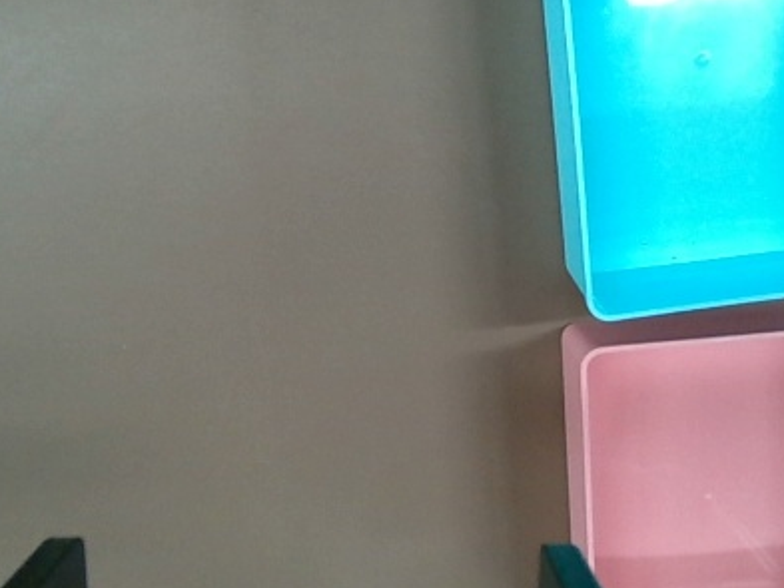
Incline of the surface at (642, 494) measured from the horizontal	1°
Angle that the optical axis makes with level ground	78°
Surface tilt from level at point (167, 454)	0°
